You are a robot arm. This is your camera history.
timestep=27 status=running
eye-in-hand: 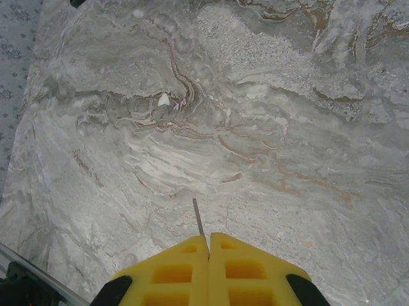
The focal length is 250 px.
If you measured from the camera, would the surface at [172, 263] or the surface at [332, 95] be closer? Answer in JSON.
{"value": "surface at [172, 263]"}
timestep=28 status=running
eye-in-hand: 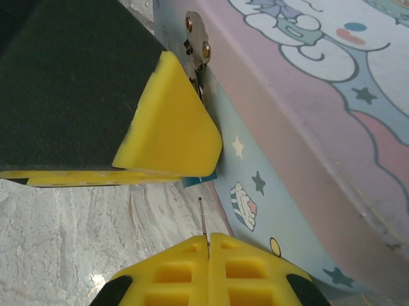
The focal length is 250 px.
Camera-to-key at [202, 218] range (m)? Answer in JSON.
{"value_m": 0.163}
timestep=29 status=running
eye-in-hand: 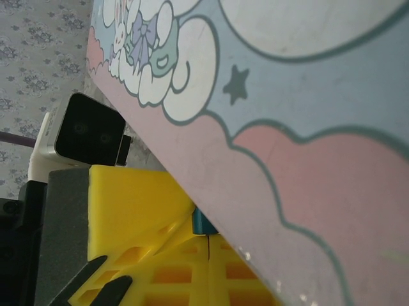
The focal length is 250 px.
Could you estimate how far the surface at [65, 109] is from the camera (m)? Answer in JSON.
{"value_m": 0.147}
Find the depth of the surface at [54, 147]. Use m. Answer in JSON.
{"value_m": 0.140}
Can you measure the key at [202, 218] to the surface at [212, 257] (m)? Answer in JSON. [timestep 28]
{"value_m": 0.091}
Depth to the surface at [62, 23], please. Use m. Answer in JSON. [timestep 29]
{"value_m": 0.615}
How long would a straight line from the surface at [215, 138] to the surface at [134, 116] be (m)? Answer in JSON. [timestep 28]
{"value_m": 0.033}
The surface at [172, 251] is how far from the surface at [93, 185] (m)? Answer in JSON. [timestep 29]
{"value_m": 0.038}
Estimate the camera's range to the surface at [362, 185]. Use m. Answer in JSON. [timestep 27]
{"value_m": 0.189}
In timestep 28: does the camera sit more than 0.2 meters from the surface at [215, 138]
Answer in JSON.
{"value": false}
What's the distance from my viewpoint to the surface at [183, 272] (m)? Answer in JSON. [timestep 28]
{"value_m": 0.072}
